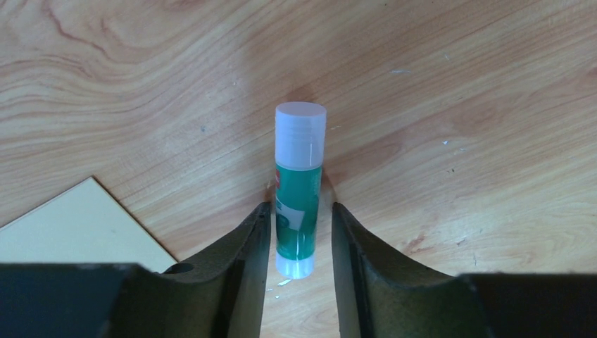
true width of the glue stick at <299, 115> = 1.8cm
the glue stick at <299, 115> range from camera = 11.2cm
